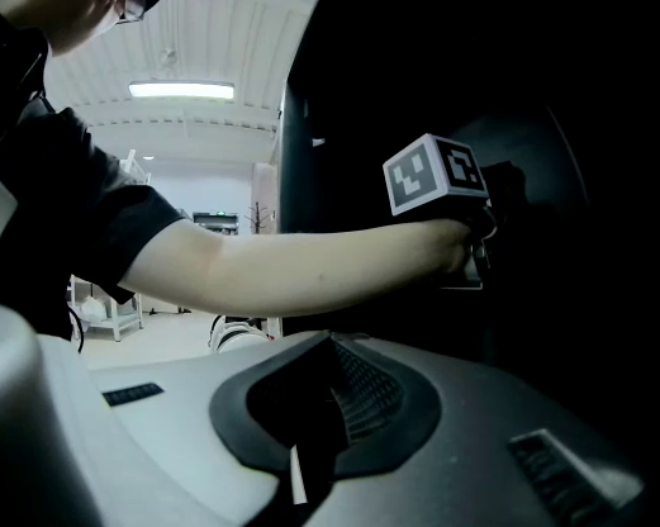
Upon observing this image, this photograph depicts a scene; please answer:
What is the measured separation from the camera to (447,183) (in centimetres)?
13.5

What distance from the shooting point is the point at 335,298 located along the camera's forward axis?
167 millimetres

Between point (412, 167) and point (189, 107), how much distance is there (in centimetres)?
311.0

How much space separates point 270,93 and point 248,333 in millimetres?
2612

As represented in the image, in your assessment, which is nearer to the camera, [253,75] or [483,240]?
[483,240]

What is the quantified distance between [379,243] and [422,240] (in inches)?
1.69

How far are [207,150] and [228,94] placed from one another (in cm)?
118.2

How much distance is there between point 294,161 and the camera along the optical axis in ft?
0.867

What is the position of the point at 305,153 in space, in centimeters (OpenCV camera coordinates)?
(-3.9, -17.4, 27.1)

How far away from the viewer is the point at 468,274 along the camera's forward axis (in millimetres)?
190

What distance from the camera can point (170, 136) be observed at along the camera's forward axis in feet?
6.220

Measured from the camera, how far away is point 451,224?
172 mm

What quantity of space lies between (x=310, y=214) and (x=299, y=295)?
145 mm

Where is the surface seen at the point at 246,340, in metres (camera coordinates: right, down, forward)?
(-0.314, 0.297, 0.679)

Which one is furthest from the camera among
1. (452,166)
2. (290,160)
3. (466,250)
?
(290,160)

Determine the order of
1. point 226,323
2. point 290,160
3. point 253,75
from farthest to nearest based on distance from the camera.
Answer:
point 253,75
point 226,323
point 290,160

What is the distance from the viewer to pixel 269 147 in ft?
8.419

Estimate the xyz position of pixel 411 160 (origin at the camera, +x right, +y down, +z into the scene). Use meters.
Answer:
(0.080, -0.099, 0.160)

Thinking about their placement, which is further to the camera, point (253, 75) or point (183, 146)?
point (183, 146)

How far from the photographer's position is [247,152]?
2482 mm

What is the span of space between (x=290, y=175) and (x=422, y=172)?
188 mm

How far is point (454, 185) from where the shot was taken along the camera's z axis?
0.136 m
